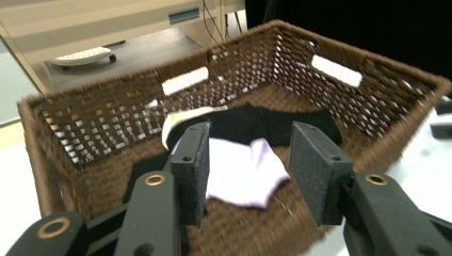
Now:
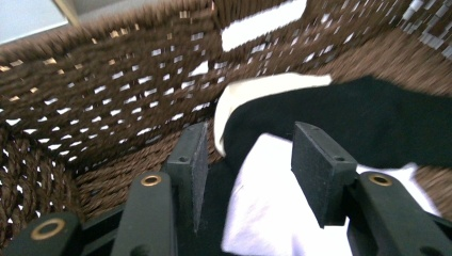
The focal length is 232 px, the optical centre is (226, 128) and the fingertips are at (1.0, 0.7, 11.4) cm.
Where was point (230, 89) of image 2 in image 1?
[171, 116]
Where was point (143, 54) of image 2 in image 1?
[122, 94]
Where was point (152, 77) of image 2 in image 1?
[126, 106]
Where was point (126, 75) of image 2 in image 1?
[113, 104]
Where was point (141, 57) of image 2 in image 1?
[121, 95]
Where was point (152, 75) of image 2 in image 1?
[126, 105]
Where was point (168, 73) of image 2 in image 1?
[135, 104]
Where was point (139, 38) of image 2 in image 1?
[120, 86]
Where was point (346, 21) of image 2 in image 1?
[234, 79]
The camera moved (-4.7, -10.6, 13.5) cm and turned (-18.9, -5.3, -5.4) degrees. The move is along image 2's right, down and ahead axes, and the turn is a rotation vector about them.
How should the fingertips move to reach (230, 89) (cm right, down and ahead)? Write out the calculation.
Match in image 1: (171, 116)
Lens distortion: small
With the camera's turn undone = (171, 116) rotated by (18.9, 5.3, 5.4) degrees = (195, 31)
Shift in y = 31 − 89 = -58 px
Pixels from centre = 31 − 128 = -97 px
Depth = (focal length × move down − pixels from centre × move ahead) / shift = (232 × (-10.6) − (-97) × 13.5) / (-58) = (-2459.2 − (-1309.5)) / (-58) = -1149.7 / (-58) = 19.8 cm
Right of the camera = (x − centre x) × depth / focal length = (230 − 226) × 19.8 / 232 = 0.3 cm
Down from the camera = (y − centre y) × depth / focal length = (89 − 128) × 19.8 / 232 = -3.3 cm
Offset = (right, down, depth) − fingertips = (0.3, -3.3, 19.8) − (1.0, 0.7, 11.4) = (-0.7, -4.0, 8.4) cm
Between the fingers? no
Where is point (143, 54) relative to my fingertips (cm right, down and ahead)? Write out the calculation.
Match in image 1: (122, 94)
Lens distortion: small
With the camera's turn undone = (122, 94) rotated by (18.9, 5.3, 5.4) degrees = (144, 2)
Shift in y = 2 − 54 = -52 px
Pixels from centre = 2 − 128 = -126 px
Depth = (focal length × move down − pixels from centre × move ahead) / shift = (232 × (-10.6) − (-126) × 13.5) / (-52) = (-2459.2 − (-1701)) / (-52) = -758.2 / (-52) = 14.6 cm
Right of the camera = (x − centre x) × depth / focal length = (143 − 226) × 14.6 / 232 = -5.2 cm
Down from the camera = (y − centre y) × depth / focal length = (54 − 128) × 14.6 / 232 = -4.7 cm
Offset = (right, down, depth) − fingertips = (-5.2, -4.7, 14.6) − (1.0, 0.7, 11.4) = (-6.2, -5.4, 3.2) cm
Between the fingers? no
